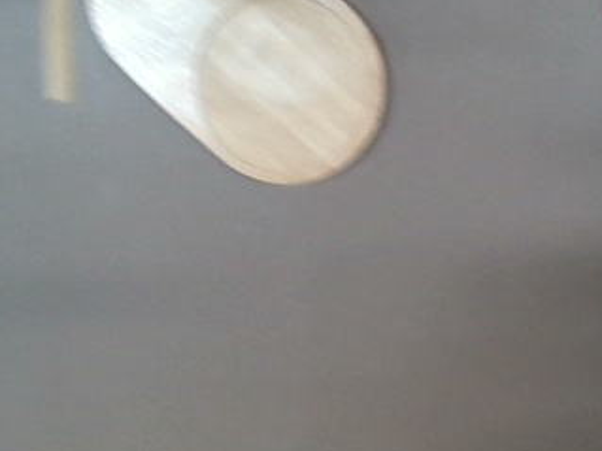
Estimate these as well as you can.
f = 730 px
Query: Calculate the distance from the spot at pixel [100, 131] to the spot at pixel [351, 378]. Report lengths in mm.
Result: 255 mm
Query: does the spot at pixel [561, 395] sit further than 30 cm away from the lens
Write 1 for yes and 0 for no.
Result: 1
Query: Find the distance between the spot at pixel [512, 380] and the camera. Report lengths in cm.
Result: 53.2 cm
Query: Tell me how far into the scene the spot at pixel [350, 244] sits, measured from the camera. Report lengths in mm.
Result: 534 mm
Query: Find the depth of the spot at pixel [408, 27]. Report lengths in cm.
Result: 49.9 cm
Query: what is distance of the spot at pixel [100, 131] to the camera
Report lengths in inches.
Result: 21.6 in
